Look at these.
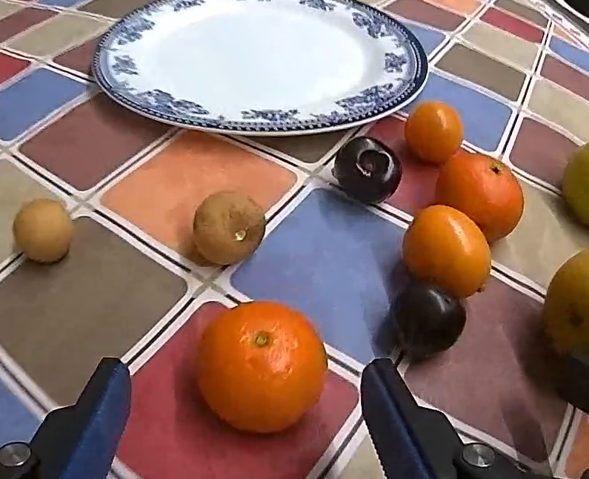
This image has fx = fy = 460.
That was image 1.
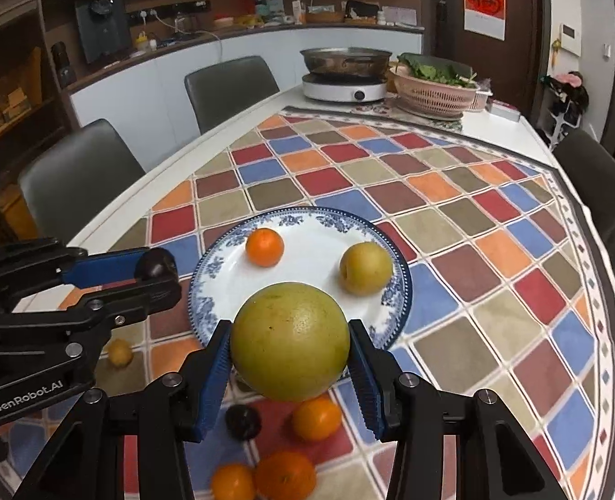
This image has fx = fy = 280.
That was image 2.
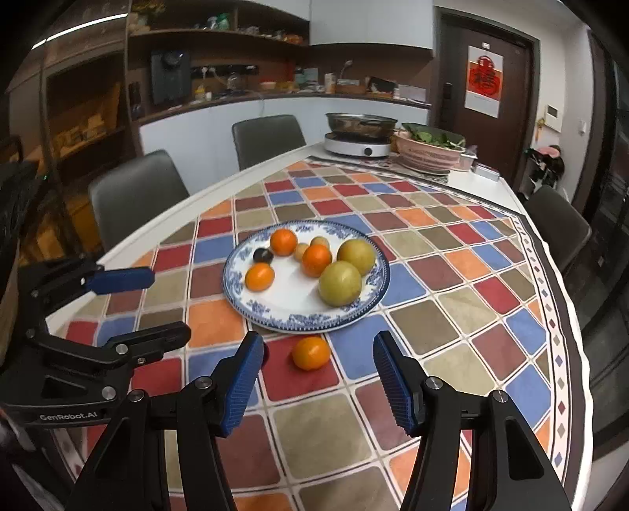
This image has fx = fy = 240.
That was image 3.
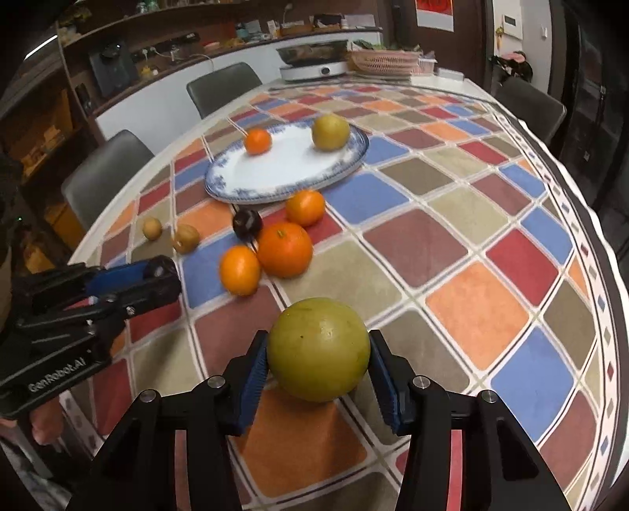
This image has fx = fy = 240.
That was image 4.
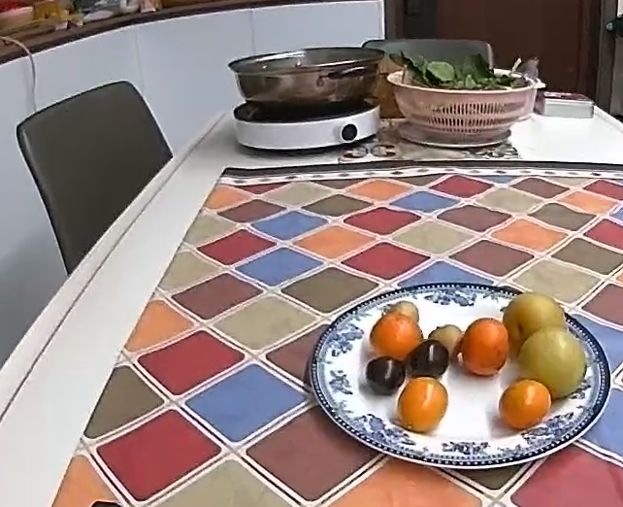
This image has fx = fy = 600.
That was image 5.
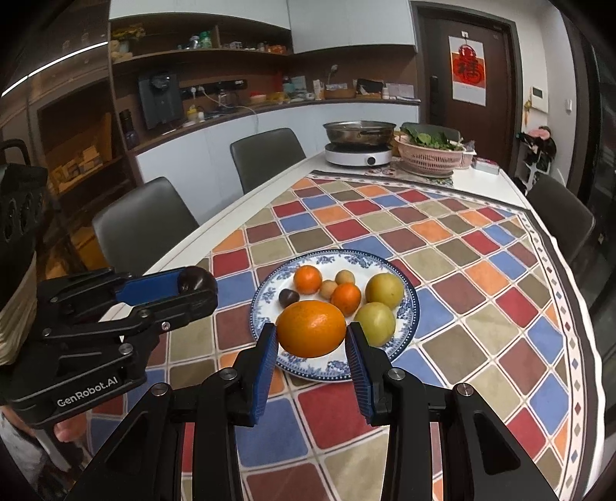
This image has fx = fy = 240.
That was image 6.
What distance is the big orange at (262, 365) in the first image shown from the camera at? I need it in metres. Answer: 0.120
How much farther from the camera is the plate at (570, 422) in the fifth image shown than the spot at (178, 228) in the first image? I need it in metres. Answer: 0.159
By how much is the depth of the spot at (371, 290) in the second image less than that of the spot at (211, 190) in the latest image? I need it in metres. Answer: 0.852
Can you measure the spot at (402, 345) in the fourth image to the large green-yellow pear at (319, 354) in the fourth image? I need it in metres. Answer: 0.079
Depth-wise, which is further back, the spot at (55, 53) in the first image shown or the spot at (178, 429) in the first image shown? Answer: spot at (55, 53) in the first image shown
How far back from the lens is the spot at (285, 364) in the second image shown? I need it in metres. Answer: 0.083
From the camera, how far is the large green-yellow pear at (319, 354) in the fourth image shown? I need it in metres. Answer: 0.083
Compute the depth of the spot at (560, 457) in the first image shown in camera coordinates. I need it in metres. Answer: 0.135
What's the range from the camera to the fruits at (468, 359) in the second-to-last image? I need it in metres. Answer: 0.408
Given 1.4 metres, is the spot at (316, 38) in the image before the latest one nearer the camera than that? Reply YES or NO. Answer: NO
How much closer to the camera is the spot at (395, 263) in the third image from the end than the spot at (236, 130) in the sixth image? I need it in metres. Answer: 0.939
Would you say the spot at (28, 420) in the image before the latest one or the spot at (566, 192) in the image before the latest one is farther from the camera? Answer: spot at (566, 192) in the image before the latest one
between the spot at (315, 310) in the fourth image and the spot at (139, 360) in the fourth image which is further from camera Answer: spot at (139, 360) in the fourth image
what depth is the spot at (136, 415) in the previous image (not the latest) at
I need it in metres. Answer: 0.415
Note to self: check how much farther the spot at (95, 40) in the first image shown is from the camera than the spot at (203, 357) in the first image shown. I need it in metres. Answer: 0.176
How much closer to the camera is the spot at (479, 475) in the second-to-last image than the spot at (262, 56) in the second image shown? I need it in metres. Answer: 1.003
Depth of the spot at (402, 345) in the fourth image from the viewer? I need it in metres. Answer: 0.140
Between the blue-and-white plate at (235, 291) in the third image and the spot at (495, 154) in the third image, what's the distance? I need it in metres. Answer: 2.450
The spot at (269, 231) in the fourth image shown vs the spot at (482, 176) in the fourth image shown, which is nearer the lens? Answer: spot at (269, 231) in the fourth image shown
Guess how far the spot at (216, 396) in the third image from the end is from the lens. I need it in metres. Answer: 0.066
